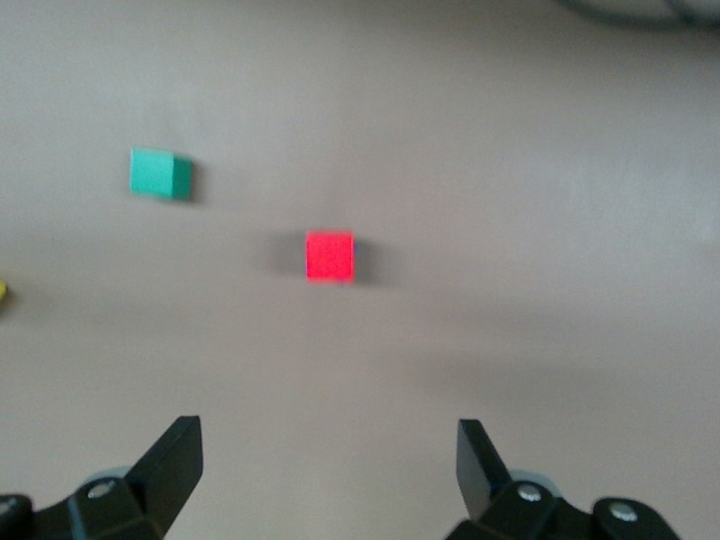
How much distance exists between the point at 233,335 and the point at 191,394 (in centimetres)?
10.1

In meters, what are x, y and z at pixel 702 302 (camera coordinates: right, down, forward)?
(0.447, 0.040, 0.568)

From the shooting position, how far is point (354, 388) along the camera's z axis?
0.58 m

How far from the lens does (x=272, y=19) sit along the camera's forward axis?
513mm

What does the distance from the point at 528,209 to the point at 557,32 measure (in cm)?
21.3

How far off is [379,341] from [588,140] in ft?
1.20

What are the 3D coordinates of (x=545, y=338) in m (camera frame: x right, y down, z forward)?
(0.241, 0.088, 0.573)

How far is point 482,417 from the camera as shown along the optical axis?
1.932ft

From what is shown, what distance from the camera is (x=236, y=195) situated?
54.3cm

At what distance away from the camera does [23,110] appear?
20.68 inches

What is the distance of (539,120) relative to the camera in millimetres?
533

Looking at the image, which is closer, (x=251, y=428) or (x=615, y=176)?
(x=615, y=176)

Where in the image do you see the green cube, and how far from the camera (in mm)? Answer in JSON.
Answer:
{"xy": [160, 174], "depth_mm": 491}

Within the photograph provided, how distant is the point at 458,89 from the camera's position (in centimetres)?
52.7

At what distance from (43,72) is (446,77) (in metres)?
0.49

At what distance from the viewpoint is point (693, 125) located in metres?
0.54

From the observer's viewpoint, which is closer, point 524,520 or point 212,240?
point 524,520

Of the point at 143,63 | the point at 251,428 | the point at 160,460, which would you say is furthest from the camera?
the point at 251,428

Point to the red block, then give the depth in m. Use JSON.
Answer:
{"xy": [329, 257], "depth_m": 0.499}
